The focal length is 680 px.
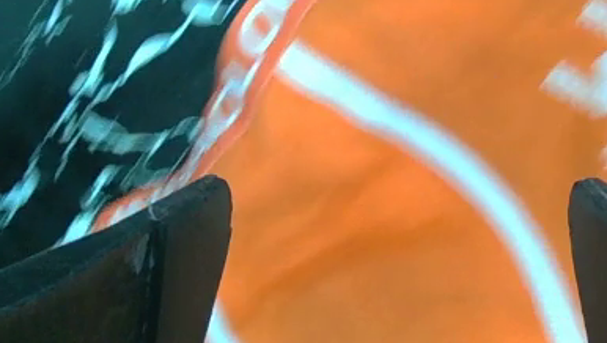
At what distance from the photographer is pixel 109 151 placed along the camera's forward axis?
327 mm

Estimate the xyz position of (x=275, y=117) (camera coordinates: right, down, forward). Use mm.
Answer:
(-9, -21, 267)

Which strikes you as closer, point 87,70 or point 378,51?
point 378,51

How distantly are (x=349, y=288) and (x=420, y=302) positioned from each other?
2.8cm

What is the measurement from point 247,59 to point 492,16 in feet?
0.313

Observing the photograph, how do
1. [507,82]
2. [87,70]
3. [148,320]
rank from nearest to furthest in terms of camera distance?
[148,320] < [507,82] < [87,70]

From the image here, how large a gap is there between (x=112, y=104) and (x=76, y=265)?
233 millimetres

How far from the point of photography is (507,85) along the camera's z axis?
0.246 m

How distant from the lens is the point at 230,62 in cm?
27.6

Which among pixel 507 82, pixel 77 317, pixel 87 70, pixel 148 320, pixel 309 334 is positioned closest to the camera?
pixel 77 317

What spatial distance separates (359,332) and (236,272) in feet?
0.177

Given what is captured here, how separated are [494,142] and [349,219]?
0.209 feet

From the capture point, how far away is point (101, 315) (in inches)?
3.81

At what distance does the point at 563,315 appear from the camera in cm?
24.4

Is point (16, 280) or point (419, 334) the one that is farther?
point (419, 334)

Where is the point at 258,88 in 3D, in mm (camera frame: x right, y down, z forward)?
(-16, -32, 266)

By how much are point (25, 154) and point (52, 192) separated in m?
0.022

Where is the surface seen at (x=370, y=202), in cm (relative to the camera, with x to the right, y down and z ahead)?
(2.7, 1.2, 26.7)

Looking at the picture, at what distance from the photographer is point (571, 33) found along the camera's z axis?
235 mm

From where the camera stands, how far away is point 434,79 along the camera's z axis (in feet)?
0.846

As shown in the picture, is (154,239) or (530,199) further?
(530,199)

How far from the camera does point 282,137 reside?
0.880 feet

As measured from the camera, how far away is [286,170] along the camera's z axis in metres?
0.271
